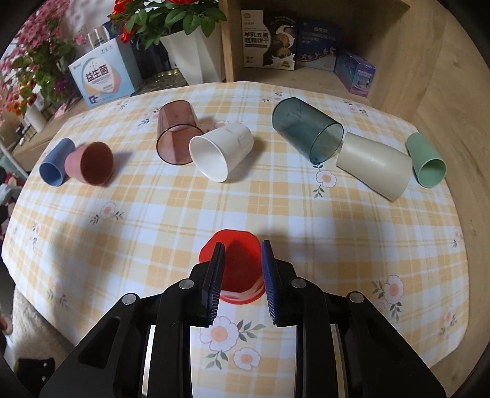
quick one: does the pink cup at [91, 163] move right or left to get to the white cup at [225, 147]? right
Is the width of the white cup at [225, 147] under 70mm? yes
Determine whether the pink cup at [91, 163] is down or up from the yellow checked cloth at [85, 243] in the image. up
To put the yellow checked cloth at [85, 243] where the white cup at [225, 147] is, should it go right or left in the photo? right
